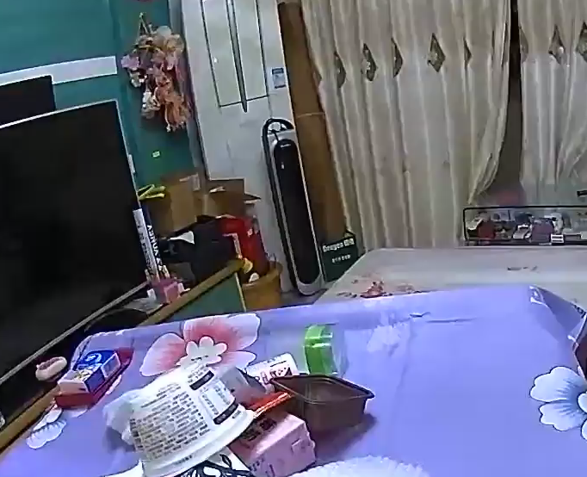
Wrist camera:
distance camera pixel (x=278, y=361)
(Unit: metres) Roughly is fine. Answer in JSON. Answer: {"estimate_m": 0.5}
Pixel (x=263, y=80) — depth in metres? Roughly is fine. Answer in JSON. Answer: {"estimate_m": 2.8}
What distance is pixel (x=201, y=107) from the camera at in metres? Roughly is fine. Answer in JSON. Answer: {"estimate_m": 2.8}
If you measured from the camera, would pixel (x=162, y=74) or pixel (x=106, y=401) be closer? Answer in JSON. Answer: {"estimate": "pixel (x=106, y=401)"}
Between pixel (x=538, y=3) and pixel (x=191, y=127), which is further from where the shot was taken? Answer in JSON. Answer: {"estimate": "pixel (x=191, y=127)"}
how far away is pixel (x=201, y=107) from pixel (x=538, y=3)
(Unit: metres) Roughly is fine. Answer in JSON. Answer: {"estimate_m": 1.8}
